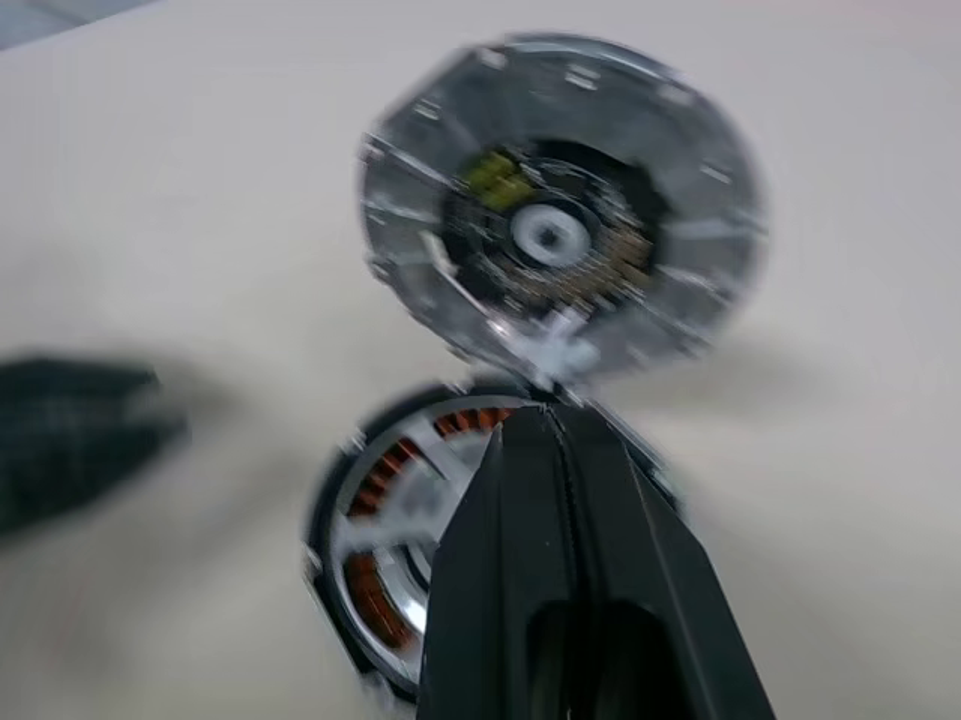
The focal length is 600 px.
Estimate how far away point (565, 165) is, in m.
0.134
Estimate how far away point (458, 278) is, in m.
0.158
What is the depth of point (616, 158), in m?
0.129
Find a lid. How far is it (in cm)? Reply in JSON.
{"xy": [562, 206], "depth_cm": 14.1}
